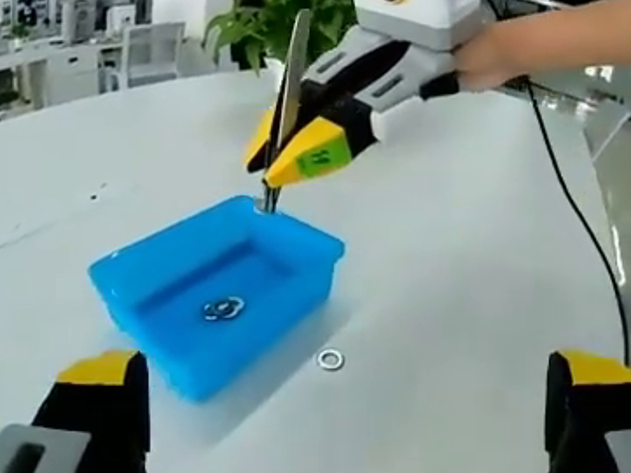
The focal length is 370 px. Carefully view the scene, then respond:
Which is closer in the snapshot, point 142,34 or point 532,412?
point 532,412

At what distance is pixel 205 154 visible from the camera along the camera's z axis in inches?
21.73

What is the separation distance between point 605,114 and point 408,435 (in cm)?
126.3

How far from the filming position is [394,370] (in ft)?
0.825

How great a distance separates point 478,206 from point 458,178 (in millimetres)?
90

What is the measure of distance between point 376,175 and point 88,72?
2460 mm

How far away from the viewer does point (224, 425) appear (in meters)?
0.206

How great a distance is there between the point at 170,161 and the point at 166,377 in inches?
15.20

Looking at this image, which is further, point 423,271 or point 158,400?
point 423,271

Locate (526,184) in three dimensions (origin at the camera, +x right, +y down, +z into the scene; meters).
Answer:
(0.368, -0.084, 0.565)

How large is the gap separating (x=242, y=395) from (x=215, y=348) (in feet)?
0.157

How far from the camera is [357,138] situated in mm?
197

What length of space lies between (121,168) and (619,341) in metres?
0.655

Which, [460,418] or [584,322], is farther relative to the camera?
[584,322]

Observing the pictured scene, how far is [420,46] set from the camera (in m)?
0.201

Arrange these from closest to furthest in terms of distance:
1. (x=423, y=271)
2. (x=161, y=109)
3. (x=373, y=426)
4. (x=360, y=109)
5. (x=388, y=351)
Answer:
1. (x=360, y=109)
2. (x=373, y=426)
3. (x=388, y=351)
4. (x=423, y=271)
5. (x=161, y=109)

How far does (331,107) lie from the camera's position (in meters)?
0.199

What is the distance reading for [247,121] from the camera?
0.708 metres

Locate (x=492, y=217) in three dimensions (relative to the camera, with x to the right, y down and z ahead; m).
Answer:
(0.234, -0.022, 0.453)

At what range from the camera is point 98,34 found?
102.20 inches

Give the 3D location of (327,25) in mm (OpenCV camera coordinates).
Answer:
(15, -337, 523)

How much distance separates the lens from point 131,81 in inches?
83.88

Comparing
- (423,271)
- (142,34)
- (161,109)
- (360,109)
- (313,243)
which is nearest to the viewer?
(360,109)
